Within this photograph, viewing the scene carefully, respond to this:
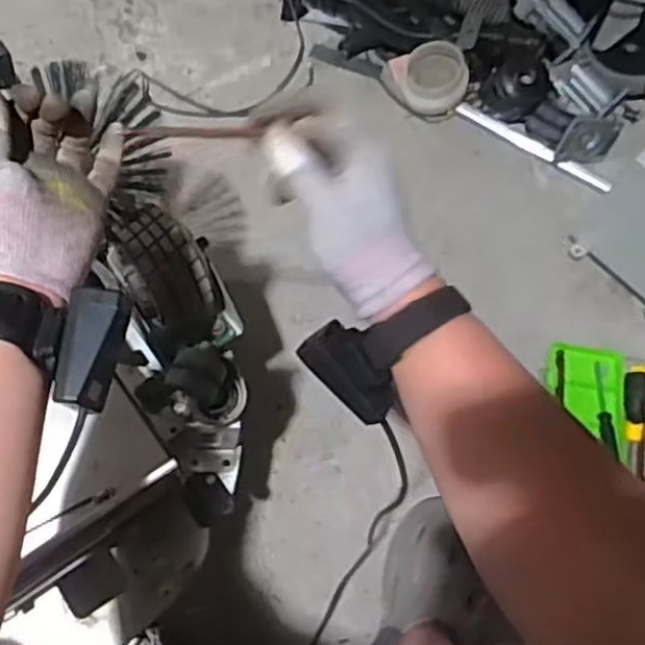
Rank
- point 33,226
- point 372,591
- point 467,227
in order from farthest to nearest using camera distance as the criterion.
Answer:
1. point 467,227
2. point 372,591
3. point 33,226

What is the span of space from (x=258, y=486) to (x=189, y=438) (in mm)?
244

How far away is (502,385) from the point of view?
0.454m

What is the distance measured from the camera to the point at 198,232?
114.9 centimetres

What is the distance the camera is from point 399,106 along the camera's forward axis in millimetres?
1277

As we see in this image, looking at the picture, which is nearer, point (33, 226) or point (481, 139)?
point (33, 226)

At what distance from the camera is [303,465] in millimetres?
1010

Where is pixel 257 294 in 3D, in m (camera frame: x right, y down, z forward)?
(-0.101, -0.039, 1.094)

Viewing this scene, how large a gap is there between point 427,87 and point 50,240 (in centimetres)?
93.9

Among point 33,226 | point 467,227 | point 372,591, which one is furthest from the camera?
point 467,227

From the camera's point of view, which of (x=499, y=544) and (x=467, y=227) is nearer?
(x=499, y=544)

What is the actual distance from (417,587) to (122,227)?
1.744ft

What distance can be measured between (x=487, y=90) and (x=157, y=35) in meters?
0.539

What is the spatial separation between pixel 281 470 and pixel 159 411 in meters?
0.286

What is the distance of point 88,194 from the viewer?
480mm

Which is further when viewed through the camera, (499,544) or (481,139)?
(481,139)

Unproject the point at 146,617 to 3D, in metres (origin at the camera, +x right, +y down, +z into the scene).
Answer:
(-0.178, 0.296, 0.723)

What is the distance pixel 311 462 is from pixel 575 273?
49.7cm

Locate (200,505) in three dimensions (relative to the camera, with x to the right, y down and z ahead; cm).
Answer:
(-13.0, 19.2, 76.5)

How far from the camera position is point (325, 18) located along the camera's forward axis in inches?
51.60

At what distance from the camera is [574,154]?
123.8 cm

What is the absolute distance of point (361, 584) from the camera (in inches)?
38.67

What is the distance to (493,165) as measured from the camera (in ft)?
4.060
